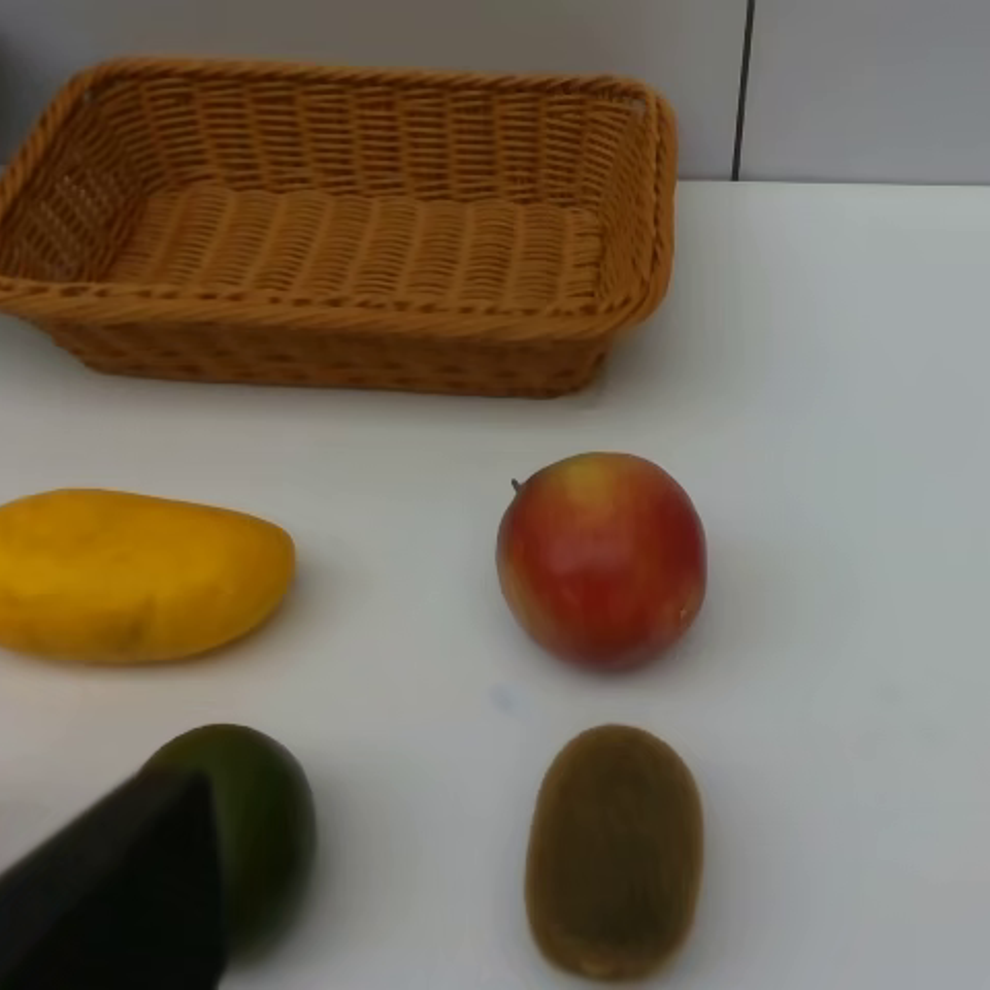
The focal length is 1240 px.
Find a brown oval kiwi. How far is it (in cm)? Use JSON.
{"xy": [615, 865], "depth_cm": 36.4}
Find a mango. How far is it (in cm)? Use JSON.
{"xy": [83, 576], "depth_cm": 42.2}
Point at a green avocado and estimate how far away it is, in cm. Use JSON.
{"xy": [256, 778], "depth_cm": 37.8}
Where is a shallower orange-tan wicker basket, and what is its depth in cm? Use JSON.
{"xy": [207, 221], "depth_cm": 64.4}
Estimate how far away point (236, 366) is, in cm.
54.6
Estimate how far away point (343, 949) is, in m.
0.384
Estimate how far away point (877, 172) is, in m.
0.683
